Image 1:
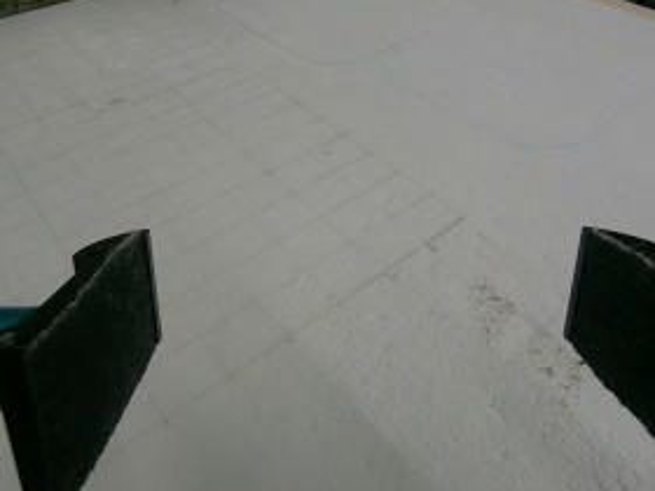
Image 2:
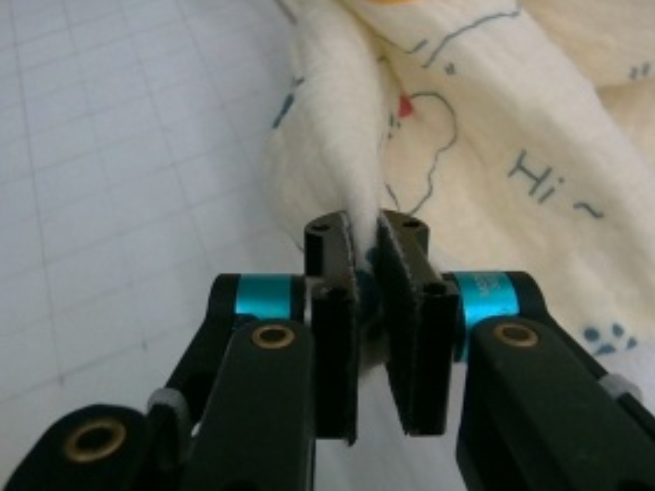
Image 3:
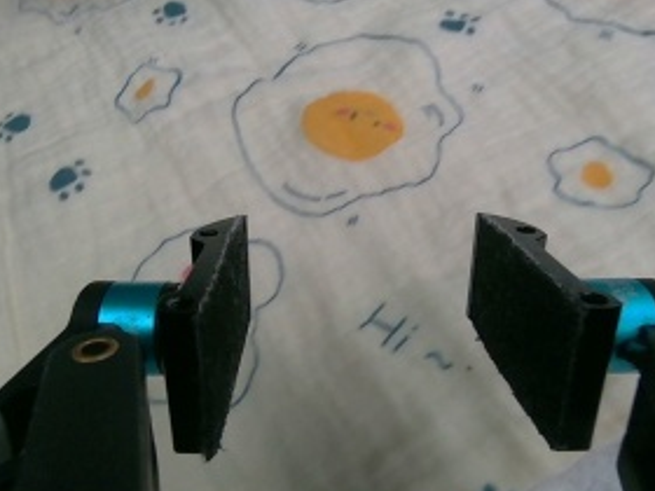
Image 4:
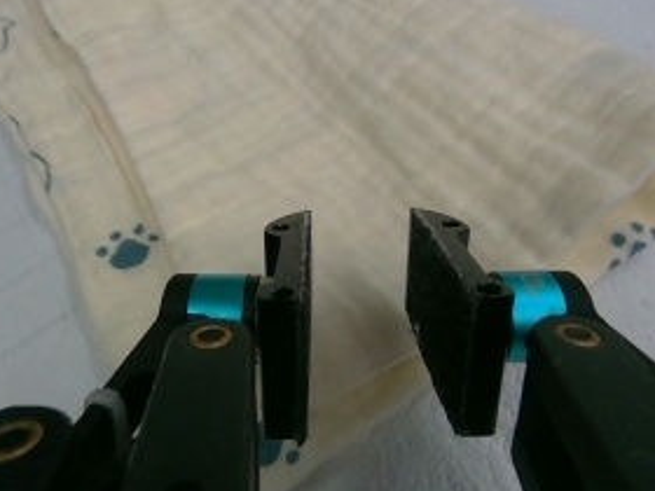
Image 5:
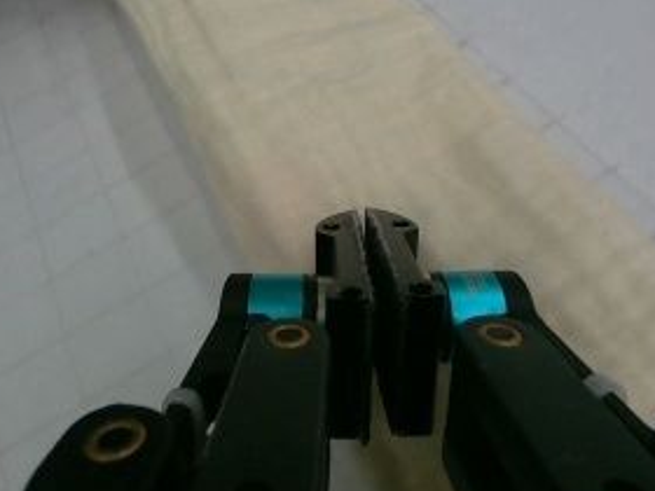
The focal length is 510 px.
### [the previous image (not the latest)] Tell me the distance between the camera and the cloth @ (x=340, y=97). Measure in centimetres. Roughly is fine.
16

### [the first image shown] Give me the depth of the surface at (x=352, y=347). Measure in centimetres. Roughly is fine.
18

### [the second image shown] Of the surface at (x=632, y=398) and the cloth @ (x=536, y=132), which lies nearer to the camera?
surface at (x=632, y=398)

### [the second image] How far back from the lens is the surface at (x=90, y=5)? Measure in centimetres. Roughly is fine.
23

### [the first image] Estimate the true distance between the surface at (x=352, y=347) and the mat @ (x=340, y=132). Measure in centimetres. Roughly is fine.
13

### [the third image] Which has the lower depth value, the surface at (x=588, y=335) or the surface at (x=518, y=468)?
surface at (x=588, y=335)

